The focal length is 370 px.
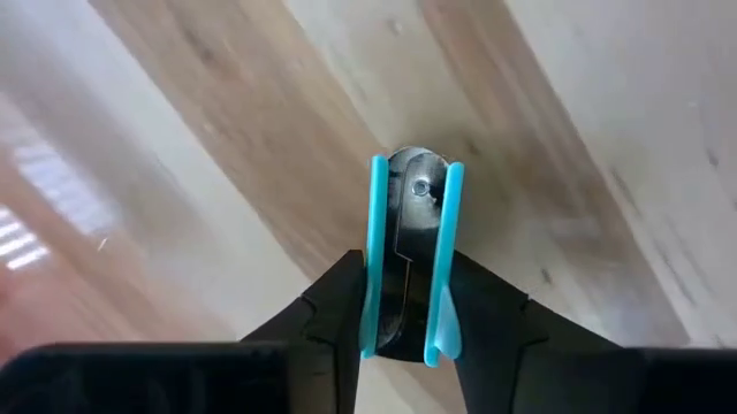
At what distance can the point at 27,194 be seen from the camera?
0.413 ft

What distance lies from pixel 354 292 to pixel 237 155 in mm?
57

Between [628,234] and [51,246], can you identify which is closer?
[628,234]

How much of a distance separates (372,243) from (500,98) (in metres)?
0.048

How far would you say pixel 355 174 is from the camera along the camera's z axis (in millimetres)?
106

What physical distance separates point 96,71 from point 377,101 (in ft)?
0.273

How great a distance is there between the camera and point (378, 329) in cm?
9.6

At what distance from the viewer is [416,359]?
0.097 m

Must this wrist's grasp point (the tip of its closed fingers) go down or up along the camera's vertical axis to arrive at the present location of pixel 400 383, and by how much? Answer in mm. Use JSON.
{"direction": "down", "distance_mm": 40}

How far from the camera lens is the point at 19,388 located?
0.035m

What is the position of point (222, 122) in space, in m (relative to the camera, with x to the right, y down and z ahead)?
(-0.043, -0.025, 0.107)

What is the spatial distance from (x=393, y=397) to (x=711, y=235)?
0.346ft

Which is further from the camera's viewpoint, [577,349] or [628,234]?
[628,234]

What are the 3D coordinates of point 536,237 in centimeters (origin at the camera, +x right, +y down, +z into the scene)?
(4.6, 0.8, 10.4)

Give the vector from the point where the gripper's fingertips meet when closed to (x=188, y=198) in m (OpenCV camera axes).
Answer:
(-0.068, -0.023, 0.007)

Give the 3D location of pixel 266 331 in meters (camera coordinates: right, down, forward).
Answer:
(-0.018, 0.020, 0.063)

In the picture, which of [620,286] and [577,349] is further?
[620,286]

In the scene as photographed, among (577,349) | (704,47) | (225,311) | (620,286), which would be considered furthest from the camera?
(225,311)

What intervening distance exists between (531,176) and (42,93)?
14.6 centimetres

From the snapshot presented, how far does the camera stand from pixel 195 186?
0.115 m

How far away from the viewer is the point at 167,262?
126 millimetres

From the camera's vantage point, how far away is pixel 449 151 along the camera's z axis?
3.92 inches

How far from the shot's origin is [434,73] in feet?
0.308

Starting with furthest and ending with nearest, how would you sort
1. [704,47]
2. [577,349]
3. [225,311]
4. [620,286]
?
[225,311]
[620,286]
[704,47]
[577,349]

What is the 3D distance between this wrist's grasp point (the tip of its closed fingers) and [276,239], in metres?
0.041

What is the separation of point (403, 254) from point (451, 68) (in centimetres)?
4.8

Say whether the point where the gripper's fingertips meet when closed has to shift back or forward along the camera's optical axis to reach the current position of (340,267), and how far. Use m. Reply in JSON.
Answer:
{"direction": "back", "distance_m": 0.018}
